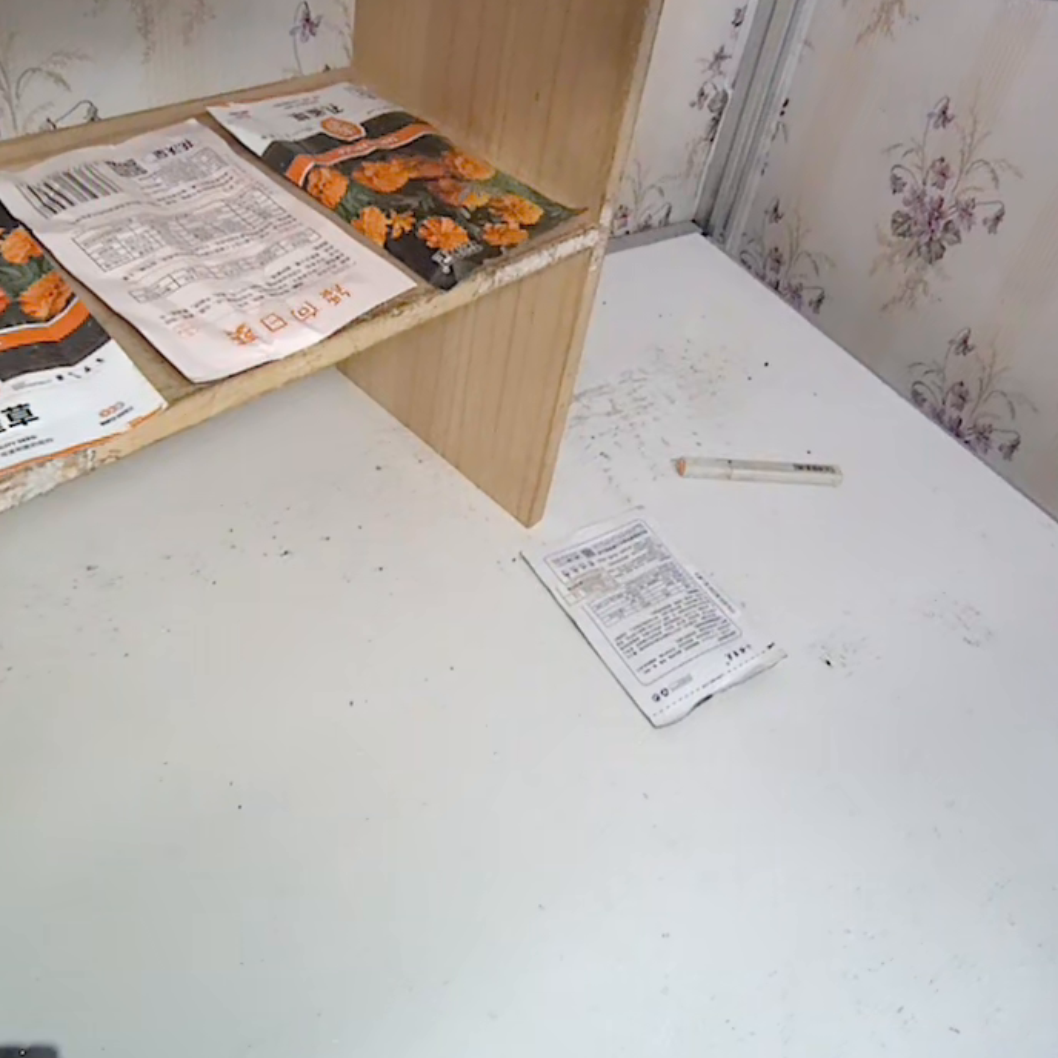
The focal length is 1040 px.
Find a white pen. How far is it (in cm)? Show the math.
Location: (692, 466)
Edges: (674, 465), (841, 475)
Apparent size = sqrt((841 - 674)**2 + (475 - 465)**2) = 167 px
Real size ~ 13.3 cm
Distance from the camera = focal length * real size / apparent size = 1040 * 13.3 / 167 = 82.8 cm
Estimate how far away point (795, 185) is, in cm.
102.6
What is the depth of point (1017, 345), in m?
0.899
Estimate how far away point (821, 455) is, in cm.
81.2
